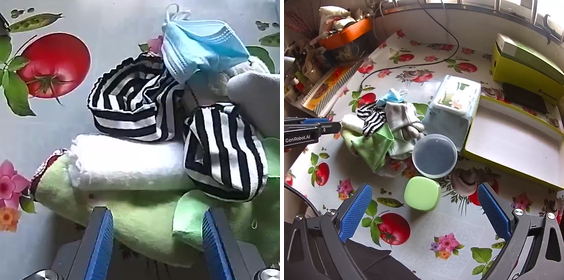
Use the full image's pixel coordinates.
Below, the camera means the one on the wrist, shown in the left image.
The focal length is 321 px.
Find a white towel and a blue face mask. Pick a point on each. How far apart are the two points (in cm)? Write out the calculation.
White towel: at (126, 166), depth ~ 18.9 cm
Blue face mask: at (204, 46), depth ~ 21.4 cm
Gap across the image ~ 9.4 cm
Depth gap = 21.4 - 18.9 = 2.5 cm
Distance = sqrt(gap across the image**2 + depth gap**2) = sqrt(9.4**2 + 2.5**2) = 9.7 cm
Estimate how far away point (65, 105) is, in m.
0.261
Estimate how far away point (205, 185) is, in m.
0.184
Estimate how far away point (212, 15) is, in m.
0.296
